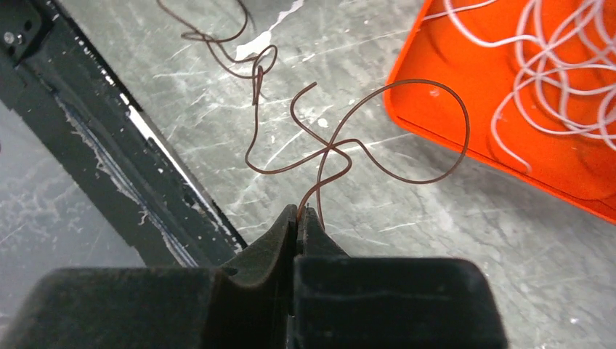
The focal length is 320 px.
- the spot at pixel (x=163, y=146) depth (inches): 11.8
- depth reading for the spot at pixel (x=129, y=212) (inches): 13.0
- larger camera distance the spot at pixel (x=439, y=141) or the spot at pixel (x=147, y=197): spot at pixel (x=147, y=197)
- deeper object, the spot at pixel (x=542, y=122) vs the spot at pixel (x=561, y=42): spot at pixel (x=542, y=122)
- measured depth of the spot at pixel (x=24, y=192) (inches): 14.1
